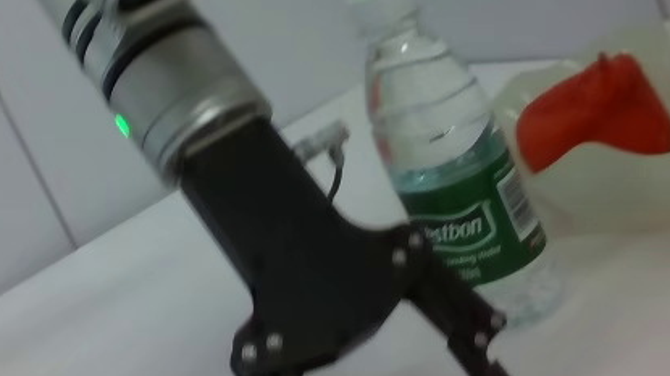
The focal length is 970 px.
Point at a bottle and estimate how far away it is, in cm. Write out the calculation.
Location: (441, 147)
Edges: (390, 180), (501, 132)
Apparent size = sqrt((501 - 390)**2 + (180 - 132)**2) = 121 px
Physical size ~ 5.8 cm
Distance = focal length * physical size / apparent size = 970 * 5.8 / 121 = 46.5 cm
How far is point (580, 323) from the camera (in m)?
0.462
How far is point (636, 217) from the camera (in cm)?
51.1
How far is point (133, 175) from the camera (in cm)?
103.1
